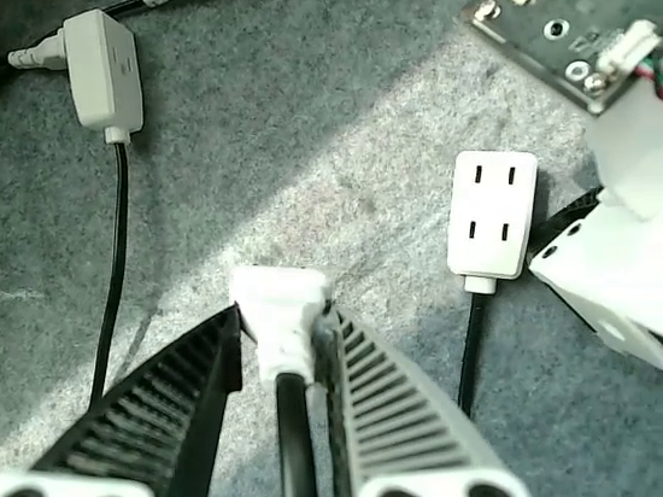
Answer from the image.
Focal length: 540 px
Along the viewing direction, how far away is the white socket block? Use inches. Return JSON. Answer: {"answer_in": 9.1}
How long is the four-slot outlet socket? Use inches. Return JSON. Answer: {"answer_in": 2.1}
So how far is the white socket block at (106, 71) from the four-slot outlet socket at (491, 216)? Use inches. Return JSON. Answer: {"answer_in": 6.7}
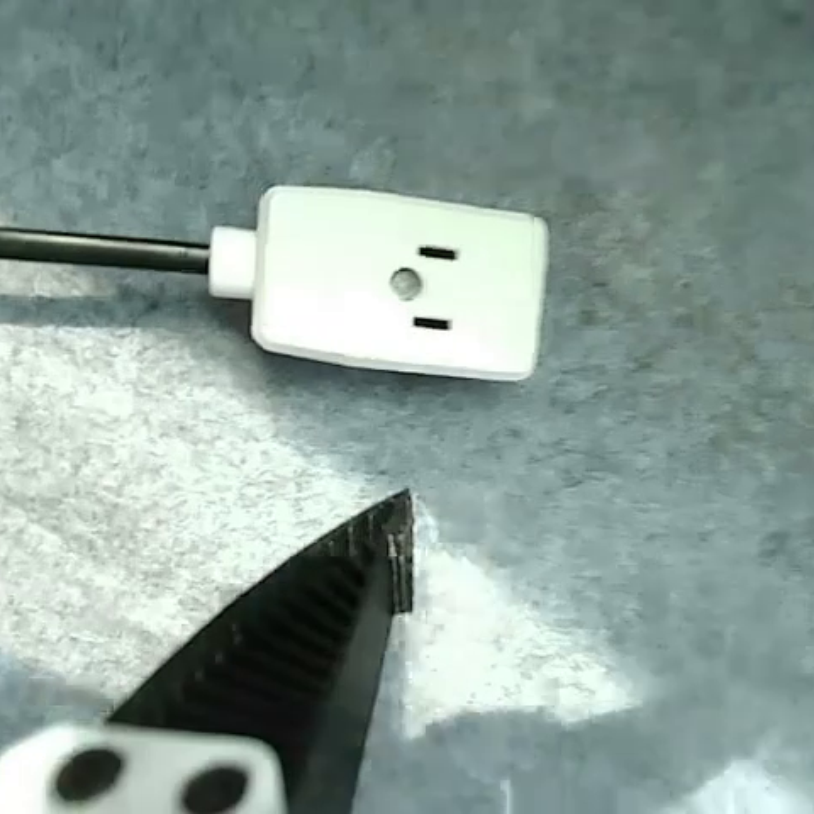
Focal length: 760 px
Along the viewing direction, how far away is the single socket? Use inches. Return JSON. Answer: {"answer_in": 5.0}
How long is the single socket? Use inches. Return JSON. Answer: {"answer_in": 2.2}
